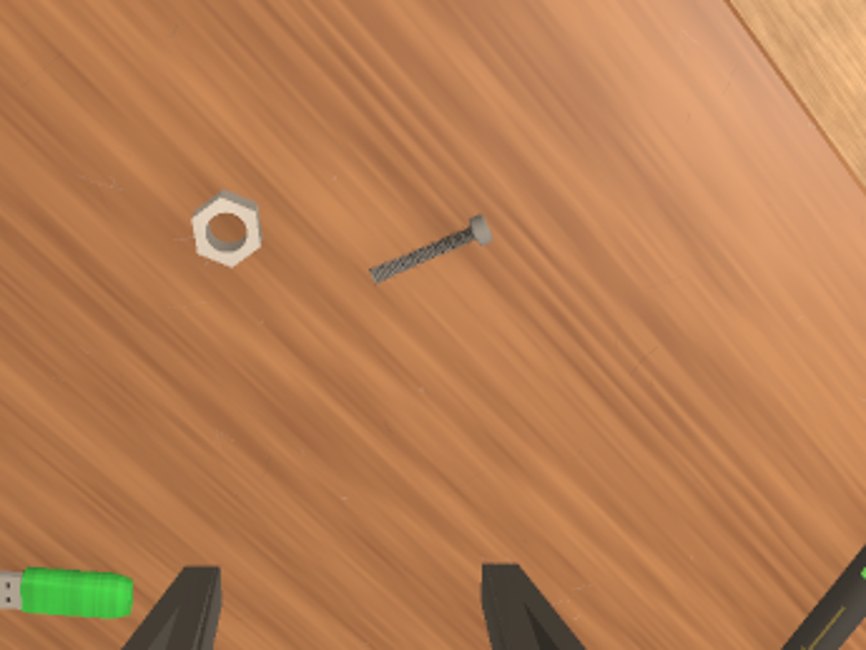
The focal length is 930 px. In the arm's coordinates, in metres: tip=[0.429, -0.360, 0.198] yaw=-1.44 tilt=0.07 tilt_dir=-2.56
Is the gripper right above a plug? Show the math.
Plug: pixel (66, 593)
Going straight down, the gripper lands at: (331, 234)
Gap right in the image ≈ -0.095 m
Gap up in the image ≈ -0.128 m
Image right, in the arm's axes = (cos(yaw), sin(yaw)) = (cos(-1.44), sin(-1.44)) = (0.130, -0.991)
Image up, in the arm's axes = (-sin(yaw), cos(yaw)) = (0.991, 0.130)
Move = gap right × image right + gap up × image up = -0.095 × (0.130, -0.991) + (-0.128) × (0.991, 0.130) = (-0.139, 0.078) m
Target = tip + move = (0.429, -0.360) + (-0.139, 0.078) = (0.290, -0.282) m
Distance to move = √((-0.139)² + 0.078²) = 0.159 m
Lined up (within 0.02 m)? 0.159 ≥ 0.02, so no
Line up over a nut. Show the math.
Nut: pixel (219, 247)
Going straight down, the gripper lands at: (331, 234)
Gap right in the image ≈ -0.034 m
Gap up in the image ≈ -0.002 m
Image right, in the arm's axes = (cos(yaw), sin(yaw)) = (cos(-1.44), sin(-1.44)) = (0.130, -0.991)
Image up, in the arm's axes = (-sin(yaw), cos(yaw)) = (0.991, 0.130)
Move = gap right × image right + gap up × image up = -0.034 × (0.130, -0.991) + (-0.002) × (0.991, 0.130) = (-0.006, 0.033) m
Target = tip + move = (0.429, -0.360) + (-0.006, 0.033) = (0.423, -0.327) m
Distance to move = √((-0.006)² + 0.033²) = 0.034 m
Lined up before moving (within 0.02 m)? 0.034 ≥ 0.02, so no
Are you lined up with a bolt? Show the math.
Bolt: pixel (435, 249)
Going straight down, the gripper lands at: (331, 234)
Gap right in the image ≈ 0.033 m
Gap up in the image ≈ -0.003 m
Image right, in the arm's axes = (cos(yaw), sin(yaw)) = (cos(-1.44), sin(-1.44)) = (0.130, -0.991)
Image up, in the arm's axes = (-sin(yaw), cos(yaw)) = (0.991, 0.130)
Move = gap right × image right + gap up × image up = 0.033 × (0.130, -0.991) + (-0.003) × (0.991, 0.130) = (0.001, -0.033) m
Target = tip + move = (0.429, -0.360) + (0.001, -0.033) = (0.430, -0.393) m
Distance to move = √(0.001² + (-0.033)²) = 0.033 m
Lined up (within 0.02 m)? 0.033 ≥ 0.02, so no
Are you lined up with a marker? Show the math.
Marker: pixel (819, 636)
Going straight down, the gripper lands at: (331, 234)
Gap right in the image ≈ 0.177 m
Gap up in the image ≈ -0.153 m
Image right, in the arm's axes = (cos(yaw), sin(yaw)) = (cos(-1.44), sin(-1.44)) = (0.130, -0.991)
Image up, in the arm's axes = (-sin(yaw), cos(yaw)) = (0.991, 0.130)
Move = gap right × image right + gap up × image up = 0.177 × (0.130, -0.991) + (-0.153) × (0.991, 0.130) = (-0.129, -0.195) m
Target = tip + move = (0.429, -0.360) + (-0.129, -0.195) = (0.300, -0.555) m
Distance to move = √((-0.129)² + (-0.195)²) = 0.234 m
Lined up (within 0.02 m)? 0.234 ≥ 0.02, so no
